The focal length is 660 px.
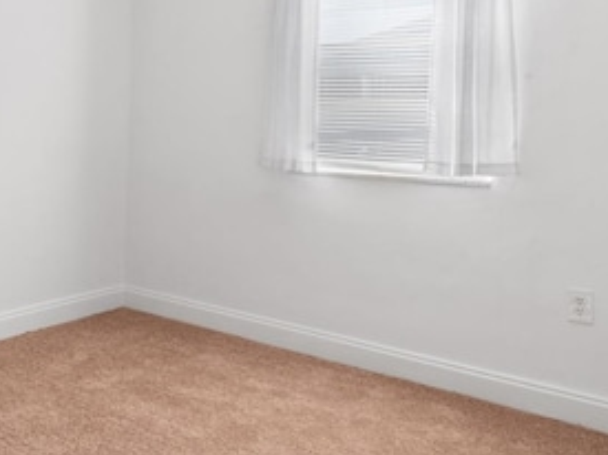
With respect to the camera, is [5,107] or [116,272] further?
[116,272]

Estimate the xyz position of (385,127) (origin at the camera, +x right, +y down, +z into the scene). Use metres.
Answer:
(0.34, -0.46, 3.05)

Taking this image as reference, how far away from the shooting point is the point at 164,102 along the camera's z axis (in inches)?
143

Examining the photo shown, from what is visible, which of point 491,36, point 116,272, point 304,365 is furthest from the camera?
point 116,272

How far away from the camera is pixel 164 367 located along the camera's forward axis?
2.98m

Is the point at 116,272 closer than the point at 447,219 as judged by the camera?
No

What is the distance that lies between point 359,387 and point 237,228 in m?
0.99

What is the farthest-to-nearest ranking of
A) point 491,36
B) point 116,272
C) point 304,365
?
point 116,272 > point 304,365 > point 491,36

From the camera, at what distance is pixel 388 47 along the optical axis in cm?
300

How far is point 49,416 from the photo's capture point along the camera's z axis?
7.76 ft

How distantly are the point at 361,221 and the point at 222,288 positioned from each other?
2.88 feet

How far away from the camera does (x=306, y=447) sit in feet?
7.86

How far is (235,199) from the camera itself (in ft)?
11.4

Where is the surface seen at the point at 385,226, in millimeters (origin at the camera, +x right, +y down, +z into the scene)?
(338, -19, 3122)

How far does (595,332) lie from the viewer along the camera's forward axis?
2.80 m

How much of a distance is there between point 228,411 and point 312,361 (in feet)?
2.47

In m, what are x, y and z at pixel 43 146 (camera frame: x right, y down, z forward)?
(-1.36, -0.41, 3.23)

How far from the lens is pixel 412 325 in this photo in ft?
10.3

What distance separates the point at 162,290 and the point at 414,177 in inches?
62.7

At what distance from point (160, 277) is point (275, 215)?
85cm

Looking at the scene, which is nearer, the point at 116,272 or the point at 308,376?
the point at 308,376

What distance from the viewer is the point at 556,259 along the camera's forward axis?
2828 millimetres

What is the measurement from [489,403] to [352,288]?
0.69 meters
